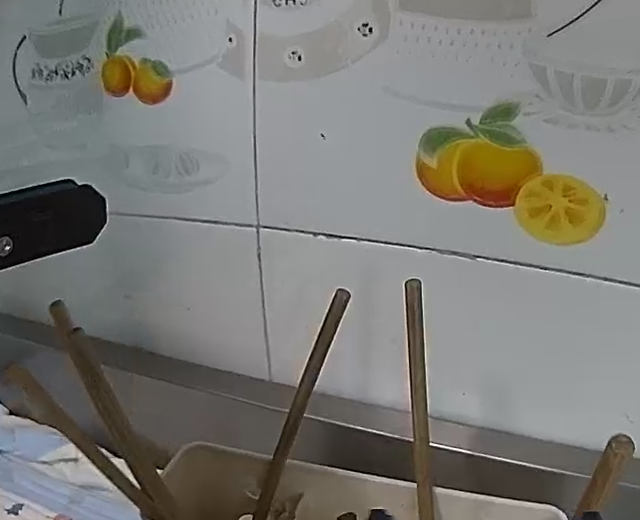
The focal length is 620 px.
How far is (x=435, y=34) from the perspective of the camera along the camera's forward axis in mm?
289

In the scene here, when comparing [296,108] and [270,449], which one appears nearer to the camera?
[296,108]

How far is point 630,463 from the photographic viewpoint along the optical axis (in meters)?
0.311

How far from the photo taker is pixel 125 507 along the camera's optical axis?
1.488ft

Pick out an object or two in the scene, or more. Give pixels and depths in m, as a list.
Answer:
- upright chopstick (418, 435): 0.259 m

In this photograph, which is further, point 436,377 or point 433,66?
point 436,377

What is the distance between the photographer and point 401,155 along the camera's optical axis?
320 millimetres

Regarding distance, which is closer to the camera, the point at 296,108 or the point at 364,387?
the point at 296,108

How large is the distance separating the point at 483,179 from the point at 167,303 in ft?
0.805

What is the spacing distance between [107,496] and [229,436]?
143mm

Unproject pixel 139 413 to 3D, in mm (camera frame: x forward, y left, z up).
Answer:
(458, 146, -112)

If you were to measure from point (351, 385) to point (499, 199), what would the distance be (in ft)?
0.519

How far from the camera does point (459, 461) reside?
1.126 feet

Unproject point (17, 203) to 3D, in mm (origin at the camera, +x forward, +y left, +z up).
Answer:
(164, 89, 20)

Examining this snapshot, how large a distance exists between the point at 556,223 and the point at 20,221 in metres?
0.243

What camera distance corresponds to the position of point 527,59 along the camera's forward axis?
27.3 centimetres

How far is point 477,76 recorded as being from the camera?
0.287 meters

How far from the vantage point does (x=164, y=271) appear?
42.8 cm
